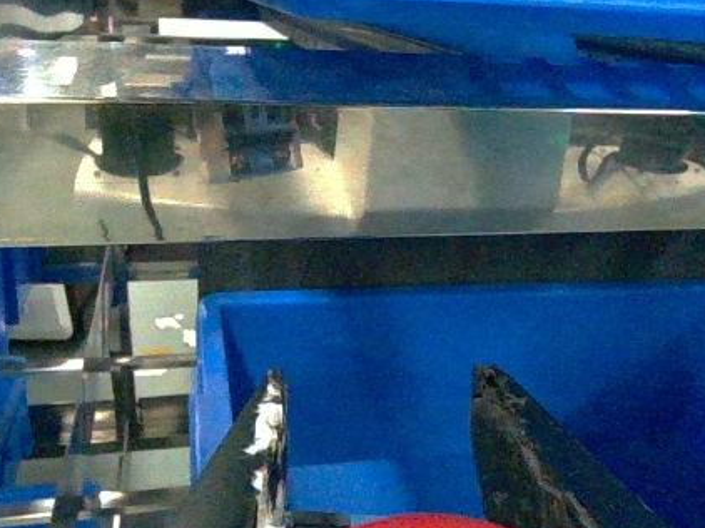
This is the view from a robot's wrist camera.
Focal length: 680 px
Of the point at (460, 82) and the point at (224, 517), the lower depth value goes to the point at (224, 517).
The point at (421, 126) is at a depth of 0.149 meters.
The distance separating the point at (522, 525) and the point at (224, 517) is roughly 0.037 meters.
